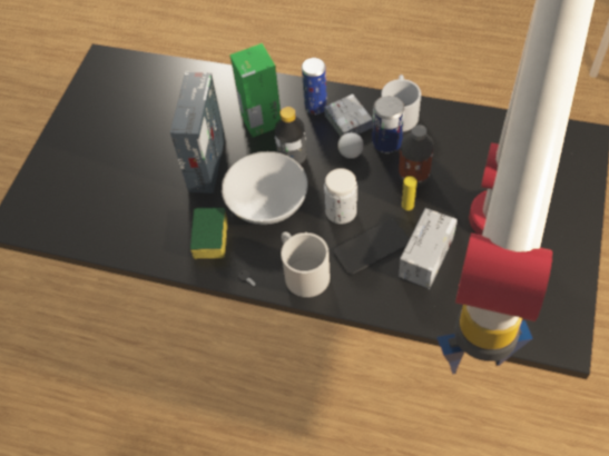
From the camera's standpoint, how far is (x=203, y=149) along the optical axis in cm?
158.6

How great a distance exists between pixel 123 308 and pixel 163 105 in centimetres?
87.6

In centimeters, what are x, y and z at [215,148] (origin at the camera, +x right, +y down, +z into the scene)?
(-19.6, -17.5, 170.1)

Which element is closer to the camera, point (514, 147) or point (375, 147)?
point (514, 147)

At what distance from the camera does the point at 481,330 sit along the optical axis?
3.220 ft

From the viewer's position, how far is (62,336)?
8.019ft

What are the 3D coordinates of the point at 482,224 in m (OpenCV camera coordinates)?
(0.362, -0.008, 1.585)

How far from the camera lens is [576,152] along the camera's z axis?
67.49 inches

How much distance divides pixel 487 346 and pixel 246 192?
2.664 ft

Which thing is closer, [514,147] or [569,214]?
[514,147]

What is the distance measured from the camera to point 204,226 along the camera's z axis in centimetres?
161.1

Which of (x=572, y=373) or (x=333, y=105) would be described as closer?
(x=572, y=373)

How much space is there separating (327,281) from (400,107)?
1.337ft

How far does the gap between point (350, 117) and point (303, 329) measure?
87.0cm

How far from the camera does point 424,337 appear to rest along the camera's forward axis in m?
1.494

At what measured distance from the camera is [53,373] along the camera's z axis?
2376 millimetres

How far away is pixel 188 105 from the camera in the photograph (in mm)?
1580
